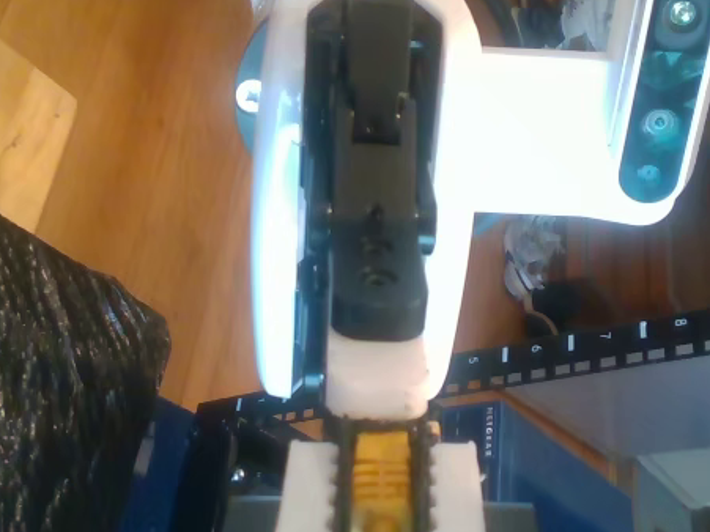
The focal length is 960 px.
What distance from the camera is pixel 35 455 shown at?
22.14 inches

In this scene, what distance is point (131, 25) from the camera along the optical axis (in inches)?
80.12

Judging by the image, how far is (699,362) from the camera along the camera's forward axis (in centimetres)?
53.2

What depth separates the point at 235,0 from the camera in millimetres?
2341

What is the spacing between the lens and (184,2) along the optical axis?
2188 mm

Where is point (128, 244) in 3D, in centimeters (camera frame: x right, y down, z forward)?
(-44.8, -4.2, 192.0)

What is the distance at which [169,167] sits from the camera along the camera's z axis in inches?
80.66

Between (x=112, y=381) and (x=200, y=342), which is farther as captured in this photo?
(x=200, y=342)

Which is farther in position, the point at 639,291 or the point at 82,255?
the point at 639,291

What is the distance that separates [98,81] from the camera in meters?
1.93

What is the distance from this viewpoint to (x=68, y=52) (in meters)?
1.88

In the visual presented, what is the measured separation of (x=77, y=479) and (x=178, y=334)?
4.645ft

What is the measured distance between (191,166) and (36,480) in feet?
5.22

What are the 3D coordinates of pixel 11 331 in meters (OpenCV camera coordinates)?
(-0.196, 0.037, 0.560)

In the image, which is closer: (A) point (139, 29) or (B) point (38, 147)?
(B) point (38, 147)

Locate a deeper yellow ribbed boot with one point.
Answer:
[383, 488]

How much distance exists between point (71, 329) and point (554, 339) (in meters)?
0.30

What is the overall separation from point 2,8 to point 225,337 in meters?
0.79
